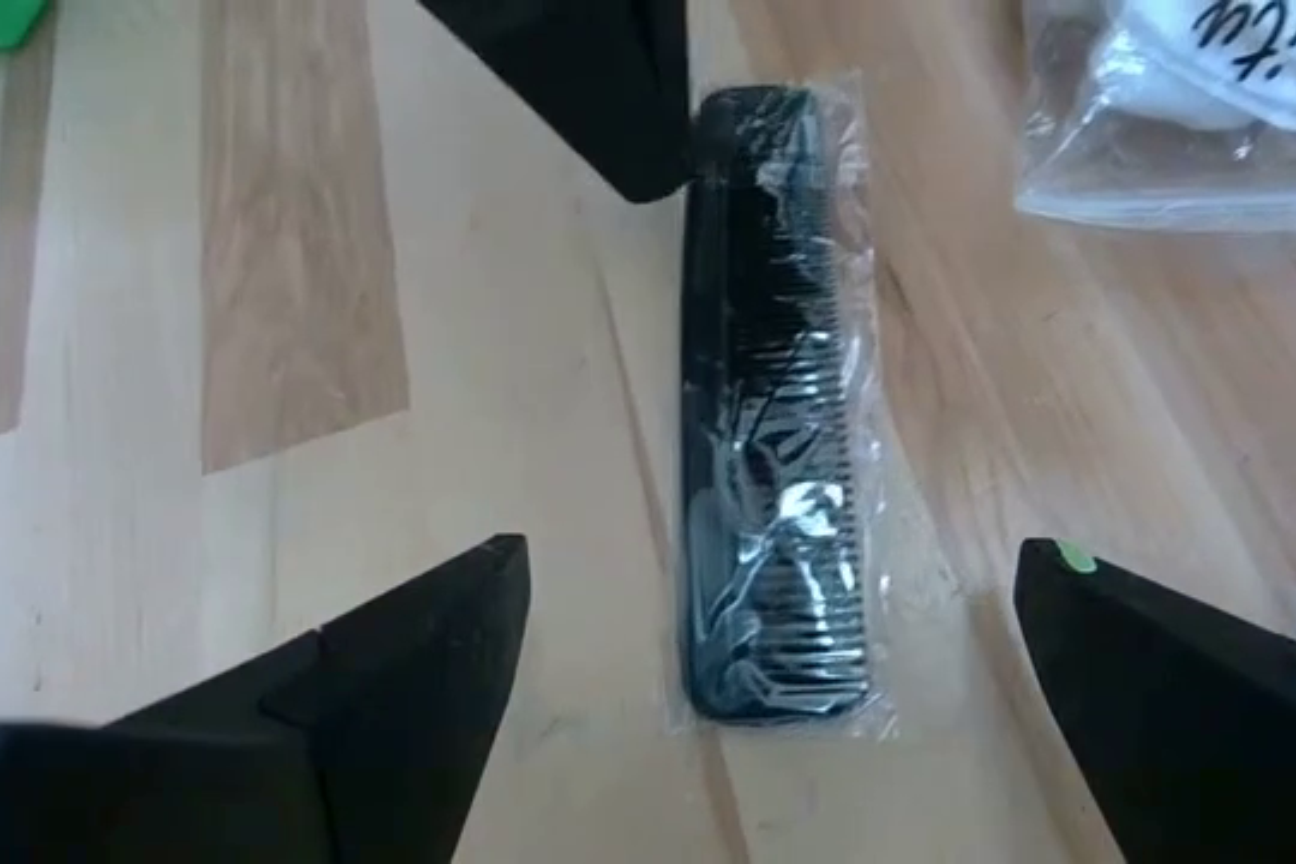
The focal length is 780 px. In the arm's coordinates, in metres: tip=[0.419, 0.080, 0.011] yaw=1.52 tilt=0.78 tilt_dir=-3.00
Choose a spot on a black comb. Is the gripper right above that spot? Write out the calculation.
Black comb: at (774, 627)
Where the gripper would land: (789, 598)
Gap right in the picture ≈ -0.003 m
Gap up in the picture ≈ -0.004 m
Picture right, in the arm's axes = (cos(yaw), sin(yaw)) = (cos(1.52), sin(1.52)) = (0.051, 0.999)
Picture up, in the arm's axes = (-sin(yaw), cos(yaw)) = (-0.999, 0.051)
Move = gap right × picture right + gap up × picture up = -0.003 × (0.051, 0.999) + (-0.004) × (-0.999, 0.051) = (0.004, -0.003) m
Goal = tip + move = (0.419, 0.080) + (0.004, -0.003) = (0.423, 0.077) m
Distance to move = √(0.004² + (-0.003)²) = 0.005 m
Lined up (within 0.02 m)? 0.005 < 0.02, so yes
